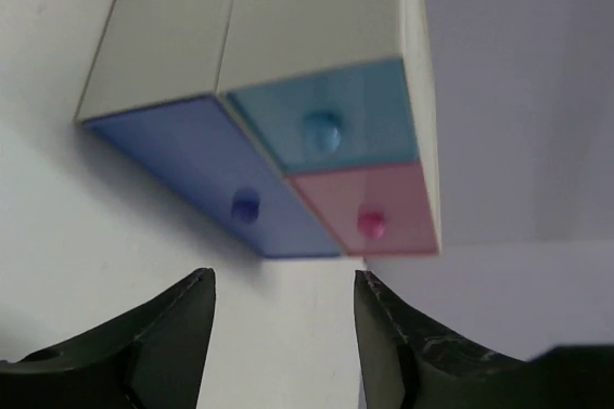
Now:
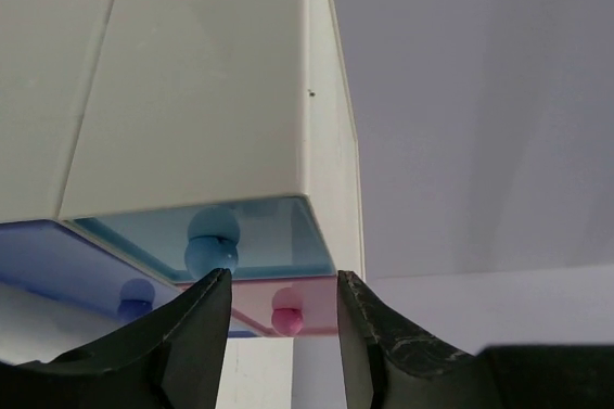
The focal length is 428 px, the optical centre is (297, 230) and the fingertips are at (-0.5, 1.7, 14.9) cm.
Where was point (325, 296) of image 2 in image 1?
[409, 197]
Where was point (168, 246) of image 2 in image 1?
[287, 128]
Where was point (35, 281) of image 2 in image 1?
[176, 179]
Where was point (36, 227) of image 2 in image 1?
[198, 104]
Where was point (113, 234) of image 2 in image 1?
[247, 115]
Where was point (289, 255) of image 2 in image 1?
[379, 138]
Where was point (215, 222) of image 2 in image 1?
[326, 99]
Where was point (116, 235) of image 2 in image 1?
[249, 117]
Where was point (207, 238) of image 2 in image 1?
[318, 117]
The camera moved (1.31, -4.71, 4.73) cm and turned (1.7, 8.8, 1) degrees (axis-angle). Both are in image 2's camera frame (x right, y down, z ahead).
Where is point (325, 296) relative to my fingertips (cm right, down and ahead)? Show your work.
Match in image 1: (409, 197)
Lens distortion: small
With the camera's turn undone = (409, 197) rotated by (-1.7, -8.8, -1) degrees = (340, 209)
Shift in y = 209 − 296 = -87 px
Pixels from centre = 209 − 230 = -21 px
Depth = (focal length × move down − pixels from centre × move ahead) ÷ shift = (428 × (-4.71) − (-21) × 4.73) ÷ (-87) = (-2015.88 − (-99.33)) ÷ (-87) = -1916.55 ÷ (-87) = 22.0 cm
Right of the camera = (x − centre x) × depth ÷ focal length = (325 − 297) × 22.0 ÷ 428 = 1.4 cm
Down from the camera = (y − centre y) × depth ÷ focal length = (296 − 230) × 22.0 ÷ 428 = 3.4 cm
Offset = (right, down, depth) − fingertips = (1.4, 3.4, 22.0) − (-0.5, 1.7, 14.9) = (1.9, 1.7, 7.1) cm
If I closed now, would that point be between the fingertips? no
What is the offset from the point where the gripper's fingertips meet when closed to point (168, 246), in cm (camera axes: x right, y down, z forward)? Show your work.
Match in image 1: (287, 128)
Lens distortion: small
With the camera's turn undone = (287, 128) rotated by (-1.7, -8.8, -1) degrees = (219, 141)
Shift in y = 141 − 246 = -105 px
Pixels from centre = 141 − 230 = -89 px
Depth = (focal length × move down − pixels from centre × move ahead) ÷ shift = (428 × (-4.71) − (-89) × 4.73) ÷ (-105) = (-2015.88 − (-420.97)) ÷ (-105) = -1594.91 ÷ (-105) = 15.2 cm
Right of the camera = (x − centre x) × depth ÷ focal length = (168 − 297) × 15.2 ÷ 428 = -4.6 cm
Down from the camera = (y − centre y) × depth ÷ focal length = (246 − 230) × 15.2 ÷ 428 = 0.6 cm
Offset = (right, down, depth) − fingertips = (-4.6, 0.6, 15.2) − (-0.5, 1.7, 14.9) = (-4.1, -1.1, 0.3) cm
If I closed now, would that point be between the fingertips? maybe
